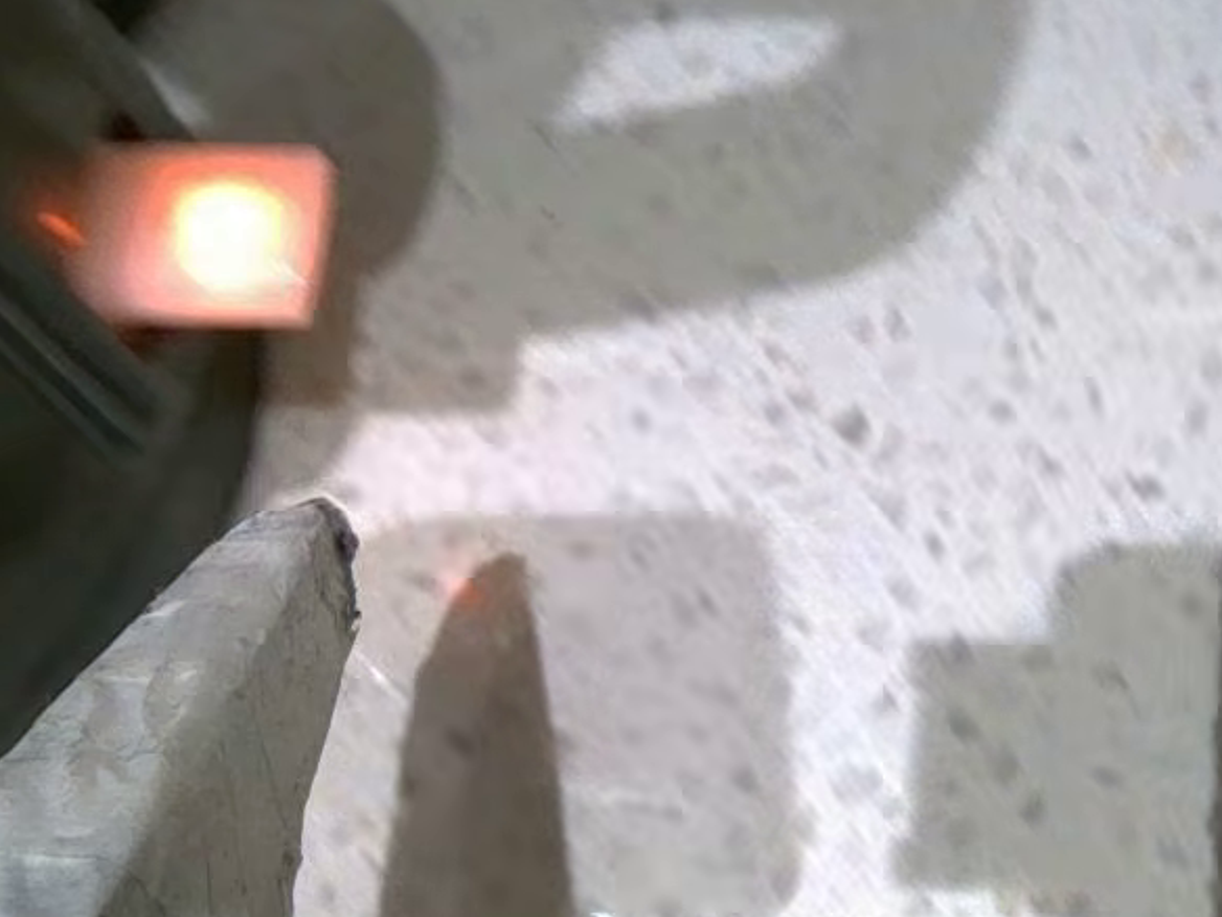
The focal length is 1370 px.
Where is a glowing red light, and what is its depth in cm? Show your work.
Location: (214, 237)
Edges: (77, 231), (328, 238)
Span in the image = sqrt((328 - 77)**2 + (238 - 231)**2) = 251 px
Real span ~ 2.3 cm
Depth = focal length * real span / span in the image = 1370 * 2.3 / 251 = 12.6 cm
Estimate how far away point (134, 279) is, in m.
0.122
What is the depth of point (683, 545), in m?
0.154
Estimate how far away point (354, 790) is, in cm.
14.5
